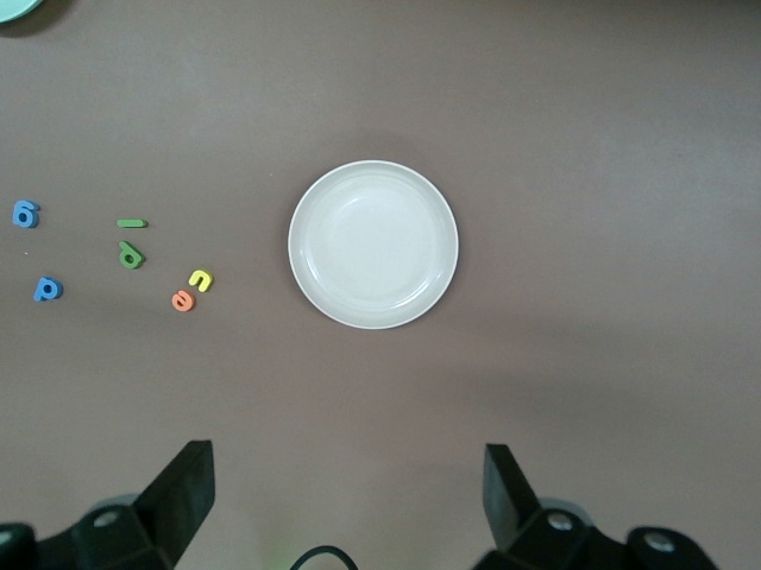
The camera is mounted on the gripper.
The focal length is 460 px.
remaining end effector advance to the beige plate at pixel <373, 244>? 15.9 inches
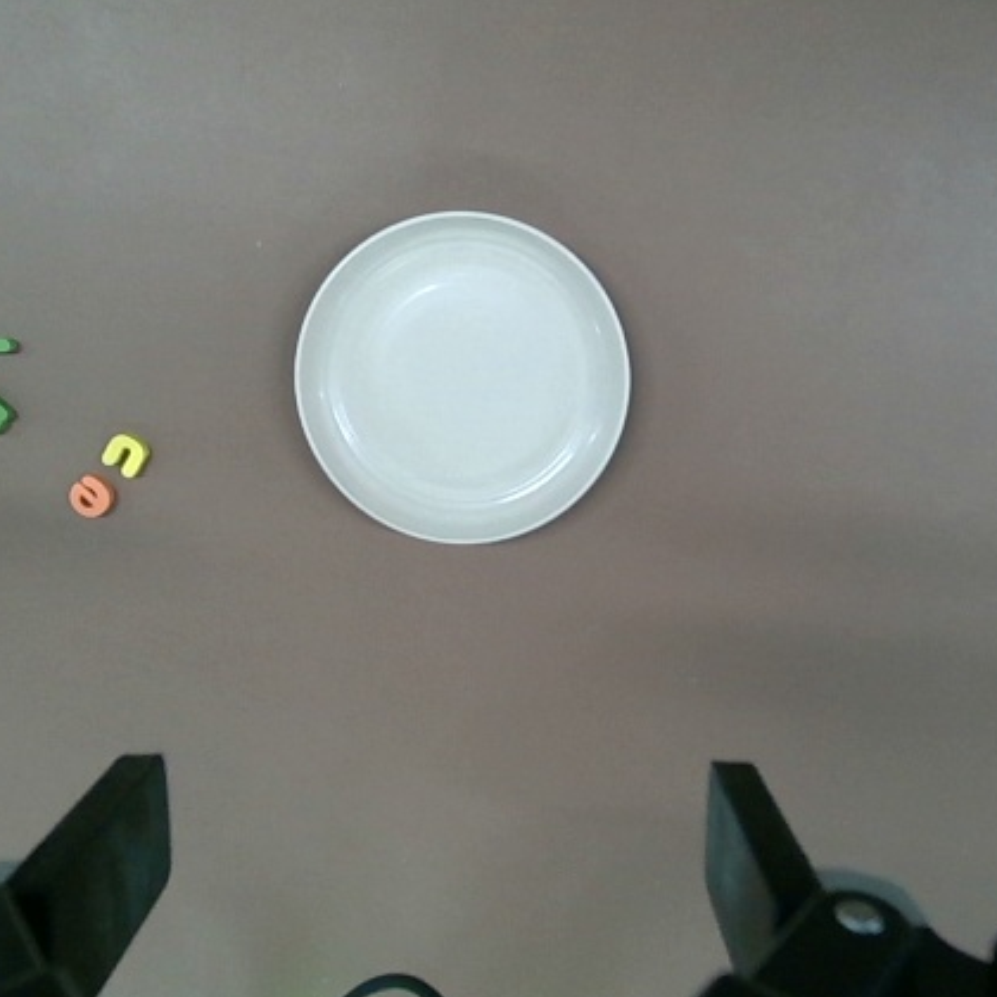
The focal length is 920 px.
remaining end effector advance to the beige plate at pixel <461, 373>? 16.2 inches
